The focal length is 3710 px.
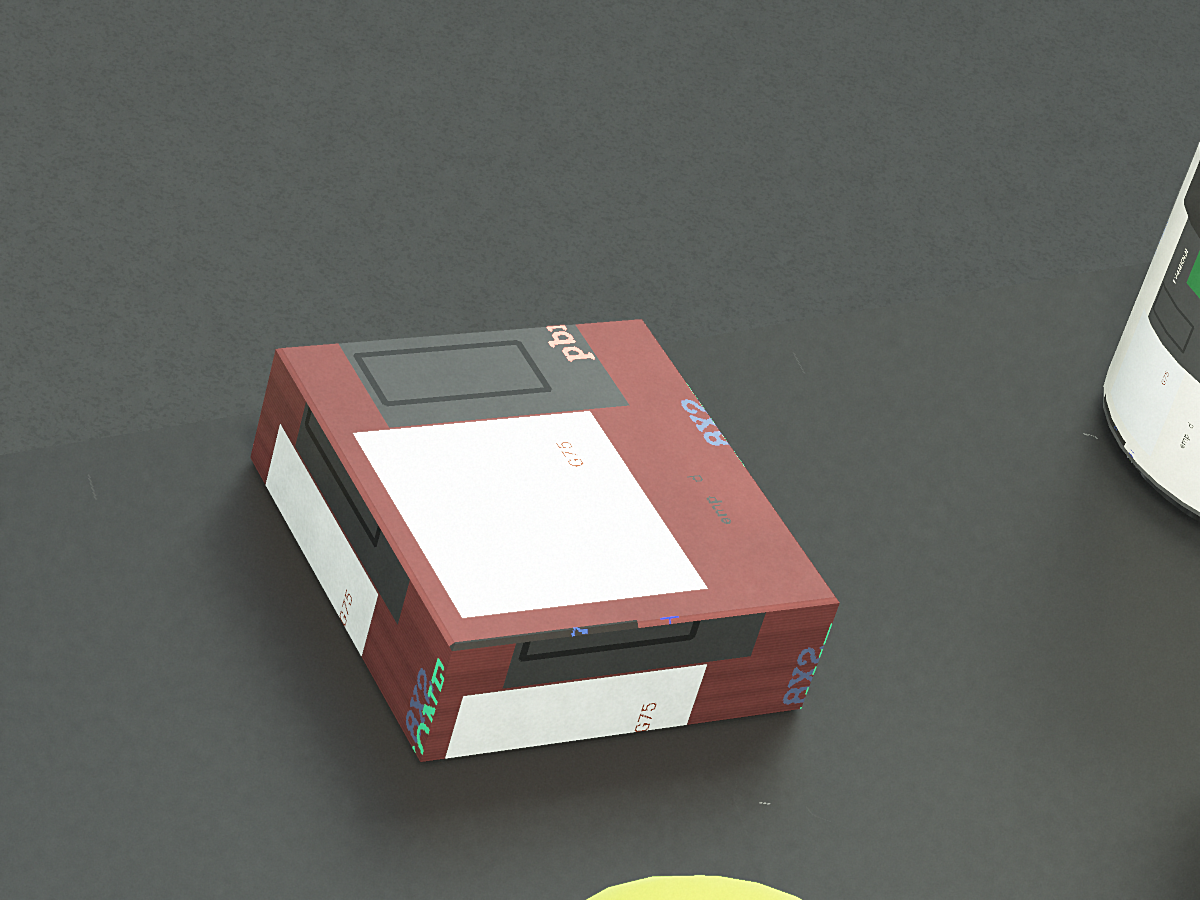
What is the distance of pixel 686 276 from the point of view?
2118mm

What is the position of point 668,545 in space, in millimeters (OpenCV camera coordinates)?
(12, 17, 649)

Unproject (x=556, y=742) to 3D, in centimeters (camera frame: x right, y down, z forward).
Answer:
(-0.8, 5.0, 64.1)

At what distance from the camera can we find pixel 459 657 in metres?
0.62

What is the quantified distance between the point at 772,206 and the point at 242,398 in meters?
0.41

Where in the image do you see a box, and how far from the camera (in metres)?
(537, 536), 0.642 metres

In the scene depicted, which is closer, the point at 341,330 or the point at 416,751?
the point at 416,751

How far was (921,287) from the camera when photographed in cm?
216.9

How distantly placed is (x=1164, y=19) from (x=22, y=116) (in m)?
0.83

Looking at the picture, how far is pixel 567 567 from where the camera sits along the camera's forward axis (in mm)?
637

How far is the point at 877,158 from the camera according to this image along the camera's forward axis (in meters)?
2.27

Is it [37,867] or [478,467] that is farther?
[478,467]

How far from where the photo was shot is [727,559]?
0.65 meters

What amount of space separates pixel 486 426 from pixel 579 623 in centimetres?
5.3

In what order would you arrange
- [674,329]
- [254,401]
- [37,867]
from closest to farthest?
1. [37,867]
2. [254,401]
3. [674,329]

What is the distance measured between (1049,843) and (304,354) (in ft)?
0.52

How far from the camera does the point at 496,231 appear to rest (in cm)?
210.8

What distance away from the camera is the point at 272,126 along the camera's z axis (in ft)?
7.01
